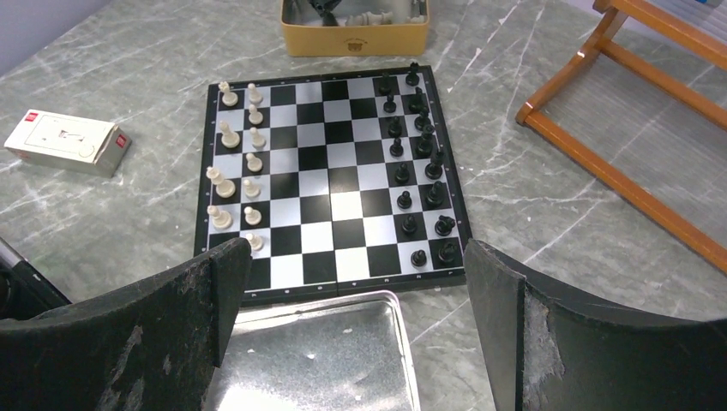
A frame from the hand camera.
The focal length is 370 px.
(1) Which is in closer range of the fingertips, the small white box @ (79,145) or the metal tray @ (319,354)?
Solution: metal tray
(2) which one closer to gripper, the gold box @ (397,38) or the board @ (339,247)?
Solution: board
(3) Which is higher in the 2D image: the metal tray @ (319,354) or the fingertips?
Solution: the fingertips
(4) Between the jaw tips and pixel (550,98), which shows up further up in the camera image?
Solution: pixel (550,98)
